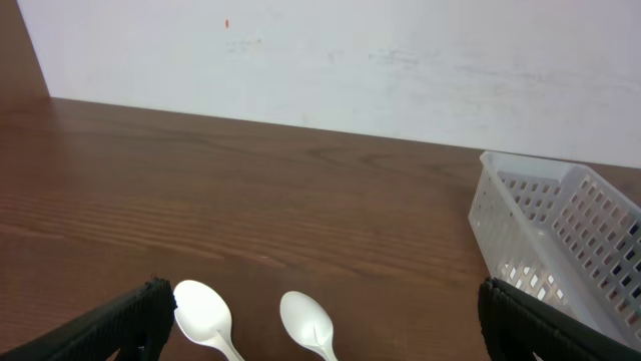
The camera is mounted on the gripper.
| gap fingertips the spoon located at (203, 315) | 20.2 cm. |
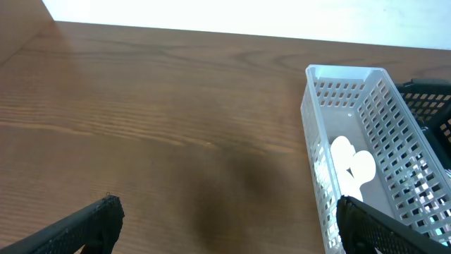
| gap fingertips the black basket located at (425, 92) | 40.6 cm. |
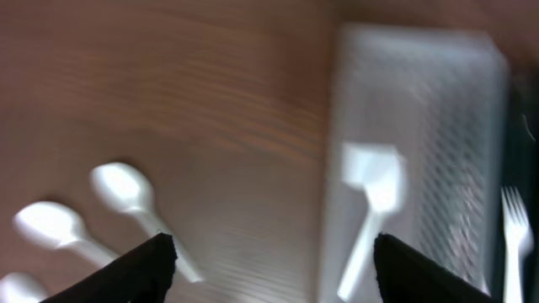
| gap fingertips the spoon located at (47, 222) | 34.2 cm. |
